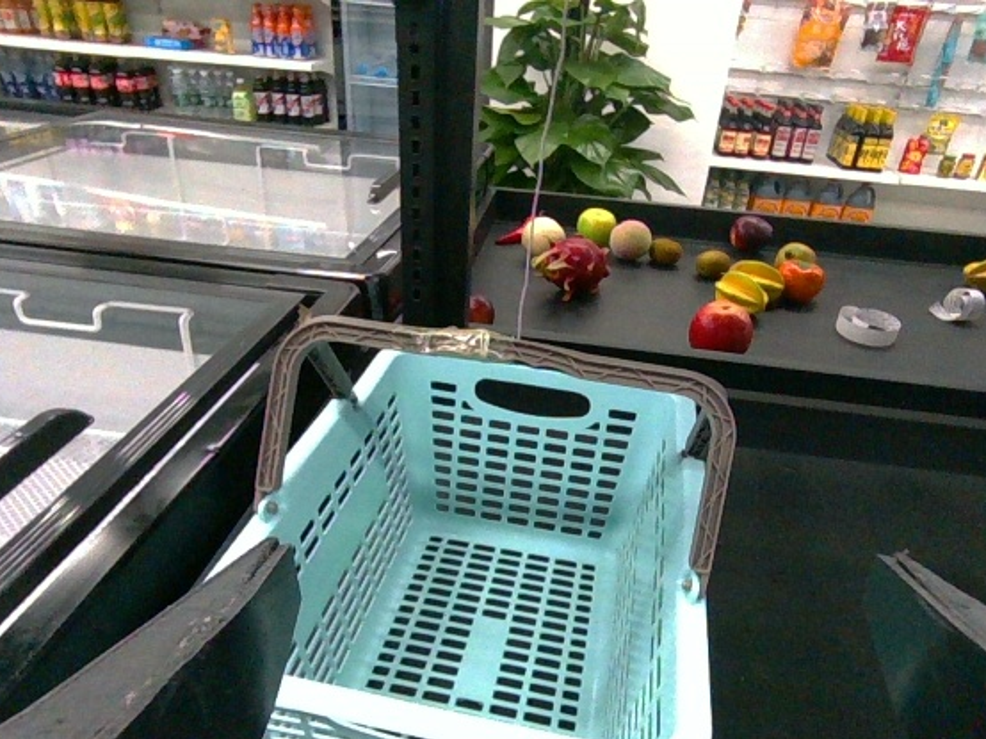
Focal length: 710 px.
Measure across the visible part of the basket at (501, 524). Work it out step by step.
True size ≈ 28.6 cm
Edge pixels: (233, 541), (705, 632)
Apparent size = √((705 − 233)² + (632 − 541)²) = 481 px
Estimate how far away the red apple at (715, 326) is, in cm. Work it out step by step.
True size ≈ 9.4 cm
Edge pixels: (689, 326), (751, 326)
Apparent size = 751 − 689 = 62 px
Depth = focal length × true size ÷ apparent size = 710 × 9.4 ÷ 62 = 107.6 cm
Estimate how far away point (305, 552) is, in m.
0.493
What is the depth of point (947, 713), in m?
0.084
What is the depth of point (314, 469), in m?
0.496
